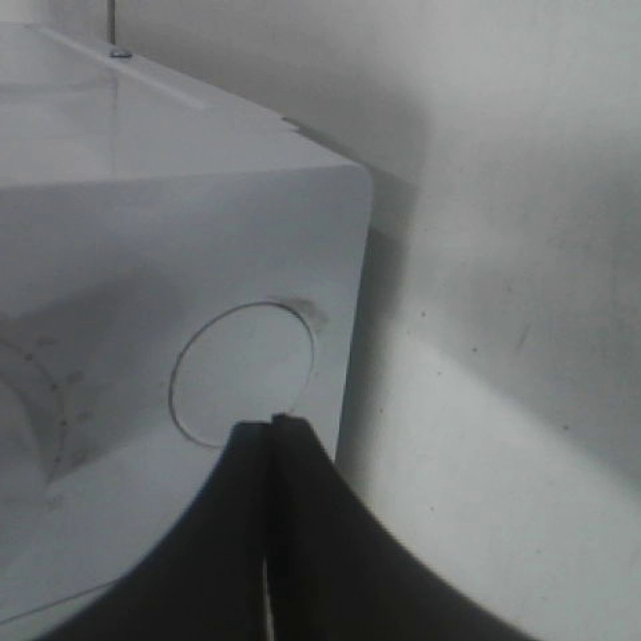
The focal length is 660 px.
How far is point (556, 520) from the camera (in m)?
0.13
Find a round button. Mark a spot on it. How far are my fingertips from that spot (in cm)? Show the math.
Where the fingertips would meet: at (268, 467), depth ~ 12.0 cm
Round button: at (242, 373), depth ~ 14.6 cm
Ahead = object depth - fingertip depth = 14.6 - 12.0 = 2.6 cm
Right of the fingertips ~ -0.6 cm
Down from the fingertips ~ -1.4 cm
Total distance = sqrt(ahead**2 + right**2 + down**2) = sqrt(2.6**2 + (-0.6)**2 + (-1.4)**2) = 3.0 cm
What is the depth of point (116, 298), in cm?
12.6
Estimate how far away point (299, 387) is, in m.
0.16
